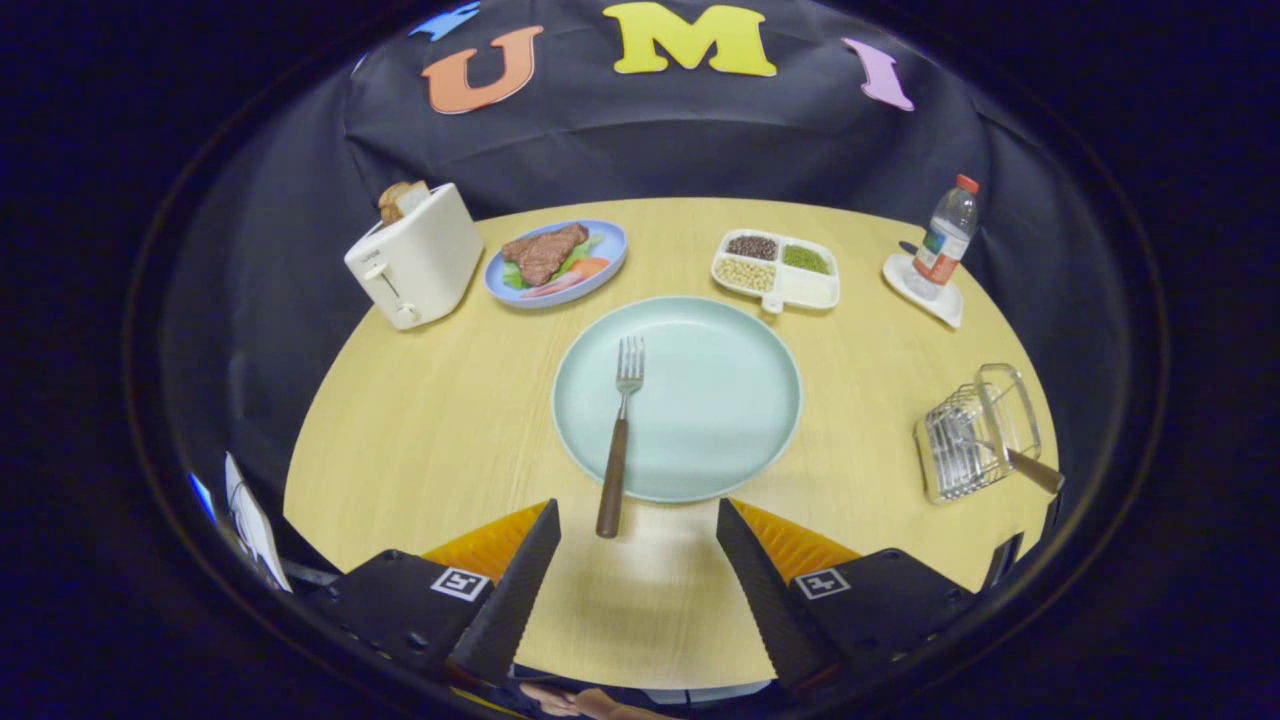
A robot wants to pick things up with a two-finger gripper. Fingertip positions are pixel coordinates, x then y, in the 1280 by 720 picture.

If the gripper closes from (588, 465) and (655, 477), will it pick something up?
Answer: Yes

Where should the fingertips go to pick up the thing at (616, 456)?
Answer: [[592, 486], [645, 487]]

